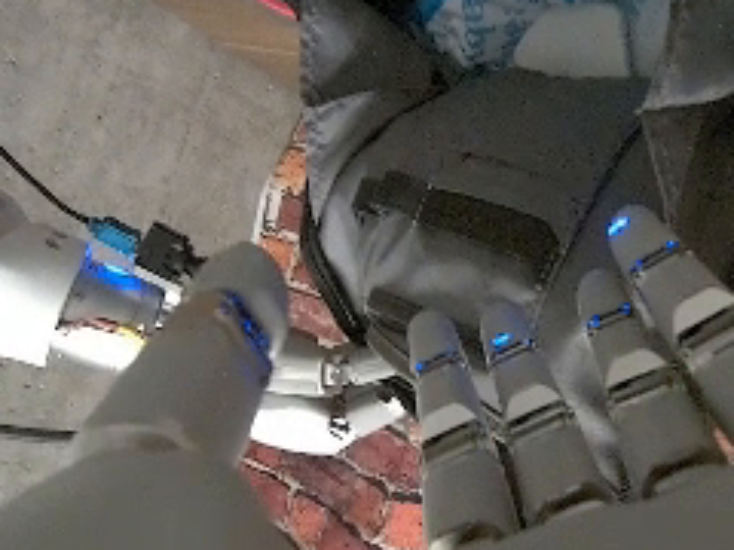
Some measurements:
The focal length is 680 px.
Prompt: What distance is the spot at 515,35 from the camera at?
A. 775 mm
B. 385 mm
Response: B

Prompt: What distance is the spot at 230,7 from the camera at?
A. 844 mm
B. 1461 mm
Response: A

Prompt: What distance is the spot at 273,99 from the camera at?
A. 1798 mm
B. 1120 mm
C. 698 mm
Response: B

Prompt: What distance is the spot at 206,230 from the camera at?
A. 2107 mm
B. 4082 mm
C. 7907 mm
D. 1088 mm
Response: D

Prompt: What distance is the spot at 249,71 from the camera at?
A. 1081 mm
B. 596 mm
Response: A

Prompt: What distance is the spot at 444,62 from the camera at?
A. 284 mm
B. 424 mm
Response: B

Prompt: I'd like to know the distance between the spot at 515,35 and the spot at 405,108.
A. 32 mm
B. 48 mm
C. 73 mm
Response: C

